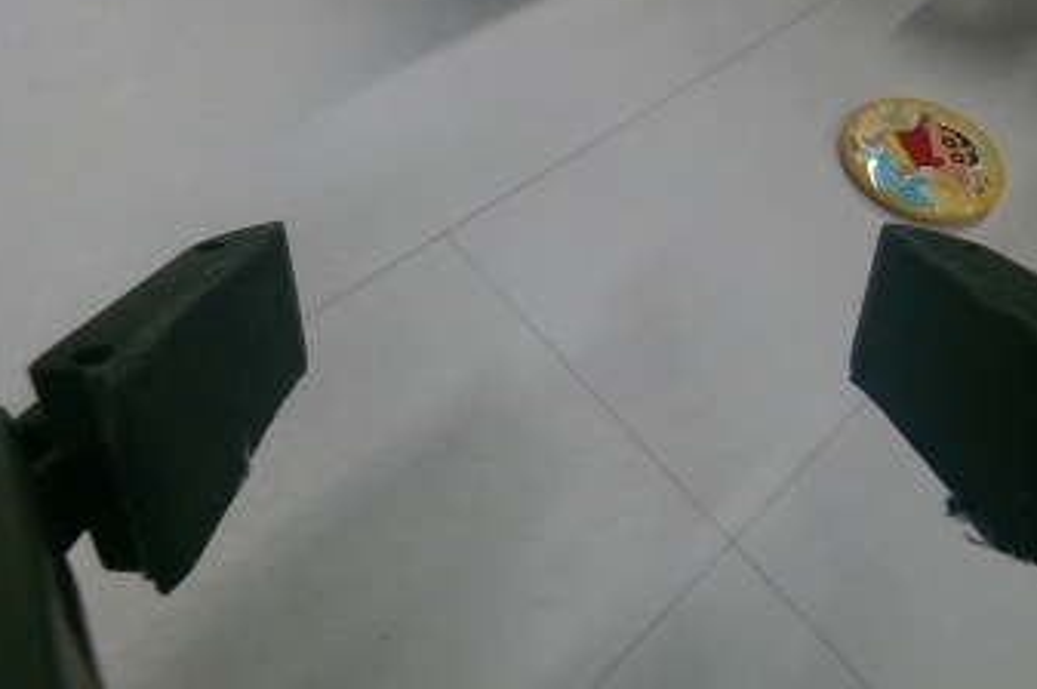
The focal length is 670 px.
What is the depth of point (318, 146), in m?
0.17
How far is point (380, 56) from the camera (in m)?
0.19
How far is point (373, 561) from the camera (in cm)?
12.3
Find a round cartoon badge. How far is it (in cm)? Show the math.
Pixel: (924, 161)
Edges: (851, 124), (1000, 198)
Apparent size = √((1000 - 851)² + (198 - 124)²) = 166 px
Physical size ≈ 4.3 cm
Depth = focal length × physical size / apparent size = 670 × 4.3 / 166 = 17.4 cm
